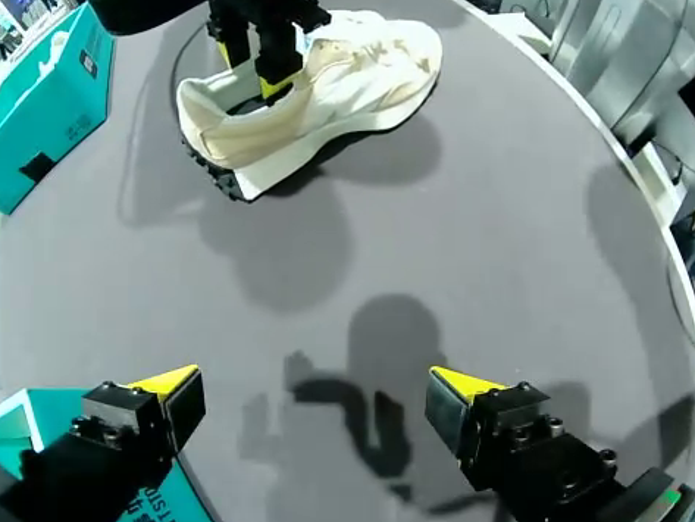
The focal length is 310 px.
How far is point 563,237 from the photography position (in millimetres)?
258

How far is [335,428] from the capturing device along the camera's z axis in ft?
0.732

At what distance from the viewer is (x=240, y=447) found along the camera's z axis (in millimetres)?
219

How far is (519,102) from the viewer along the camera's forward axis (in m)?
0.307

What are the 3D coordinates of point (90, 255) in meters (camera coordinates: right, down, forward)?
(-0.303, -0.007, 0.276)

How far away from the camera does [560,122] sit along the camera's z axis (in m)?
0.298

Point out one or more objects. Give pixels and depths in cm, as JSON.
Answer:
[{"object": "grey table", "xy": [501, 203], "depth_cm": 27.0}]

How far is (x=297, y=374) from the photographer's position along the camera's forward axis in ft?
0.777

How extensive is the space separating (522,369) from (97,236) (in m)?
0.469

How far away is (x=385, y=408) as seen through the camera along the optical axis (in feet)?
0.743

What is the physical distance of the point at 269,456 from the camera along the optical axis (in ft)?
0.712

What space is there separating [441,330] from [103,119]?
53.8 cm

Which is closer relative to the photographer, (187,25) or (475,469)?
(475,469)

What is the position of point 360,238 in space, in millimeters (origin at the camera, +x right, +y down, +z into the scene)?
(11, -19, 266)

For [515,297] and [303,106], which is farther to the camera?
[515,297]

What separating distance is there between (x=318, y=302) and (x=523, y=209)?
21.5 centimetres

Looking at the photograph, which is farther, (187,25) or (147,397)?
(187,25)

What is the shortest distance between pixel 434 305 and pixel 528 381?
0.114m
